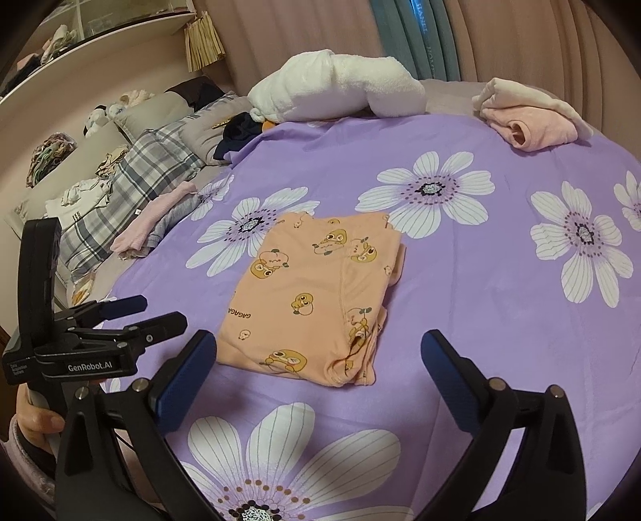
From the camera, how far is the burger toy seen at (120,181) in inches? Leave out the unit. not in this picture
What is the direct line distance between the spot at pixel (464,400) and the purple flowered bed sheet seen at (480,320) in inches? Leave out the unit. 7.0
